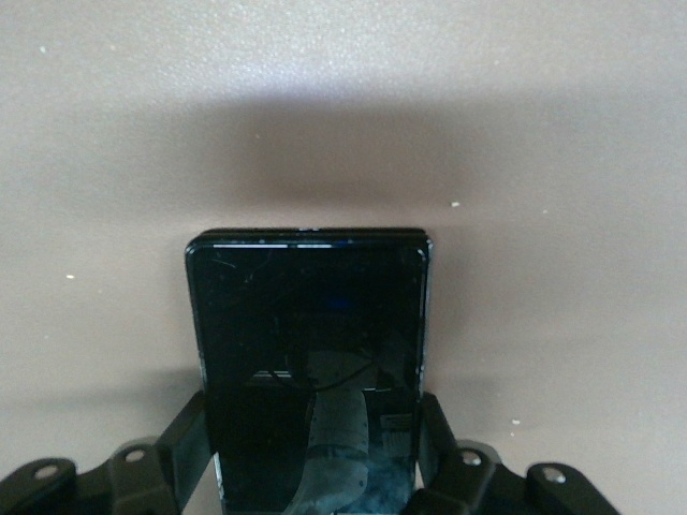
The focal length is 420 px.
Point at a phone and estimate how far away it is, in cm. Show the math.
Location: (311, 319)
Opposite edges: (202, 371), (422, 371)
Span in pixels = 422 - 202 = 220 px
Physical span ≈ 7.0 cm
Depth = focal length · physical span / span in pixels = 420 · 7.0 / 220 = 13.4 cm
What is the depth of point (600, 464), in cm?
15.9
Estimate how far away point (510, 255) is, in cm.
12.9
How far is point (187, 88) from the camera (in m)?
0.112
